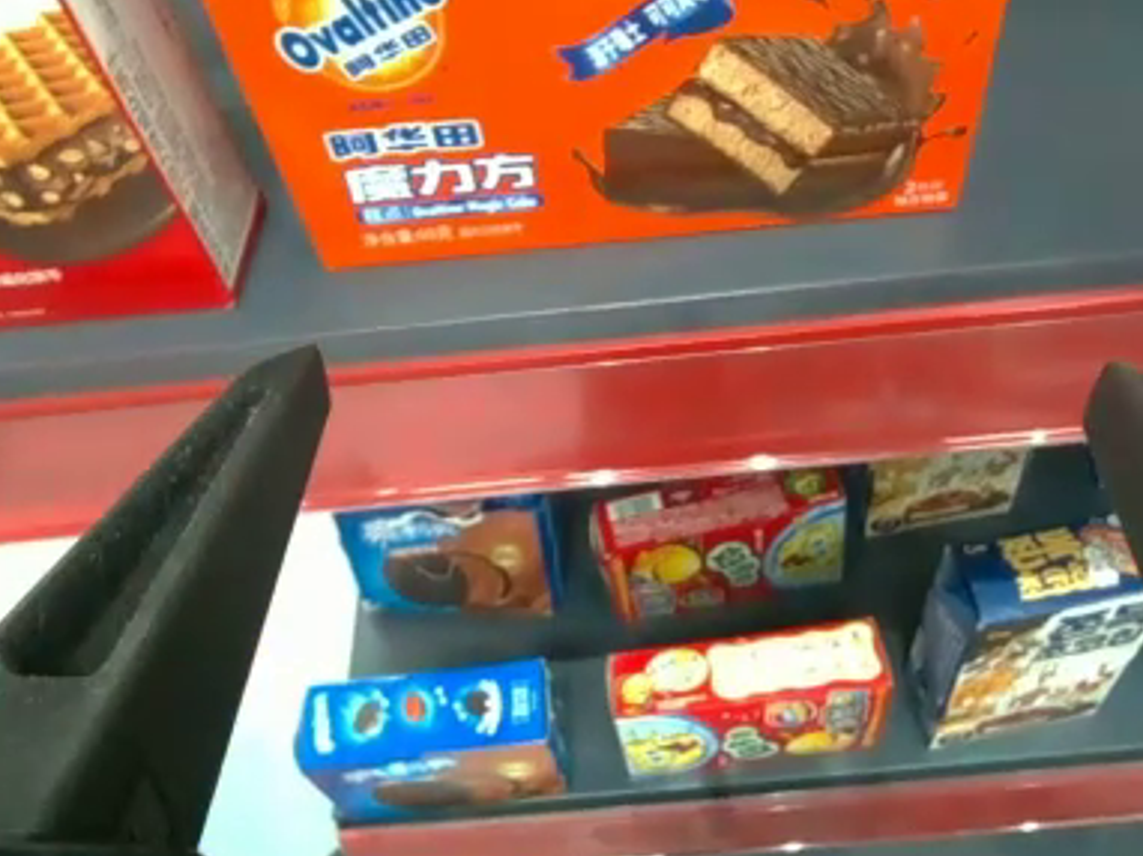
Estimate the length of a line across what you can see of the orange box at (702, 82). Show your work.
Physical size ≈ 17.3 cm
Endpoints: (240, 82), (985, 82)
Size in pixels = 985 - 240 = 745 px
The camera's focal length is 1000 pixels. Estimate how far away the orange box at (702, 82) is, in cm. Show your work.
Depth = focal length × physical size / size in pixels = 1000 × 17.3 / 745 = 23.2 cm
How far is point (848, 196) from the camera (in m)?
0.261
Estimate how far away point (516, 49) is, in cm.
22.0
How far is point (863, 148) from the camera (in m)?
0.247
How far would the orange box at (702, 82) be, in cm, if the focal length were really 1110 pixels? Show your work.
Depth = focal length × physical size / size in pixels = 1110 × 17.3 / 745 = 25.8 cm
